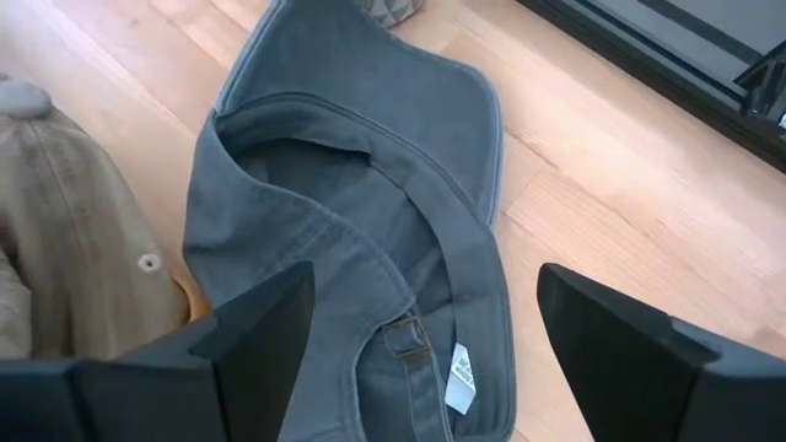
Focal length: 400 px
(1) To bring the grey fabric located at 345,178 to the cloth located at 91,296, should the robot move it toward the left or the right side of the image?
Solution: left
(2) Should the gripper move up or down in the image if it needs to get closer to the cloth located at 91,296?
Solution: down
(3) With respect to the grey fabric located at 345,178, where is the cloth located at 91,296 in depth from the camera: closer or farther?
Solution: closer
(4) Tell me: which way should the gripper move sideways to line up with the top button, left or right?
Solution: left
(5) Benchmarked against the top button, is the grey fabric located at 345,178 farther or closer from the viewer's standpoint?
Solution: farther
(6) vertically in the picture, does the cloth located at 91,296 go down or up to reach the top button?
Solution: up
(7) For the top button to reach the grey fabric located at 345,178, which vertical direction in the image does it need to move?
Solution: down
